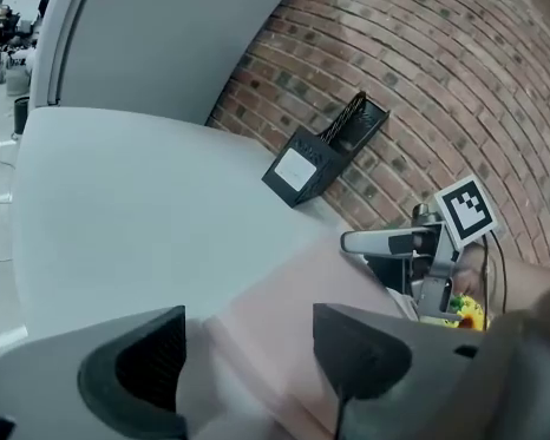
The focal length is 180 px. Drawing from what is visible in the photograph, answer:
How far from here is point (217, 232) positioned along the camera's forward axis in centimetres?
18.0

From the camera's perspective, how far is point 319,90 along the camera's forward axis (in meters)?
0.478

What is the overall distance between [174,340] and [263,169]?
1.279 feet

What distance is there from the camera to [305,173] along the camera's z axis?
30.9cm

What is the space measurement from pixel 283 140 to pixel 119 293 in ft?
1.935

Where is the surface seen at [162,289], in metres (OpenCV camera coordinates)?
(-0.077, 0.049, 0.104)

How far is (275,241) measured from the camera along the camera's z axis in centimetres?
23.6

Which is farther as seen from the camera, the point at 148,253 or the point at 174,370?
the point at 148,253

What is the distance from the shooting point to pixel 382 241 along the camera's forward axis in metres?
0.184

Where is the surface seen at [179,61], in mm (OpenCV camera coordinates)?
(-240, -433, 344)

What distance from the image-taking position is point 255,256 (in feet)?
0.627

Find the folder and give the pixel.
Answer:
(306, 288)

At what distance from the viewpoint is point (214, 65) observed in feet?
1.407

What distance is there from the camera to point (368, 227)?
0.519 meters

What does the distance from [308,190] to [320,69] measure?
0.434 meters

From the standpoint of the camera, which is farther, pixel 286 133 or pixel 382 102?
pixel 286 133

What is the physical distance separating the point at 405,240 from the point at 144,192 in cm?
27.7

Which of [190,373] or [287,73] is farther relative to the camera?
[287,73]
